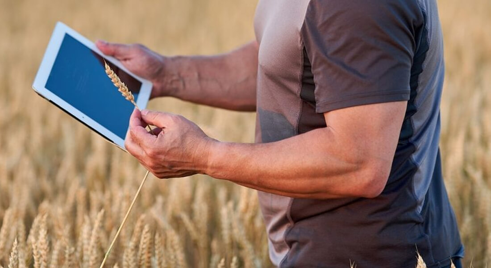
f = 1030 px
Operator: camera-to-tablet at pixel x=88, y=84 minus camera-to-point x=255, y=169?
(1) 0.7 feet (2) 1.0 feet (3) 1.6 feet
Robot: (2)
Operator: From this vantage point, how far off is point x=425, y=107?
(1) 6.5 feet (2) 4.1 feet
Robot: (1)
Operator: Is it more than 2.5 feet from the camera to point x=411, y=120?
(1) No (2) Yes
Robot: (2)
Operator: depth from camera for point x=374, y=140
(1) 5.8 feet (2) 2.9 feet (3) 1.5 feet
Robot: (1)
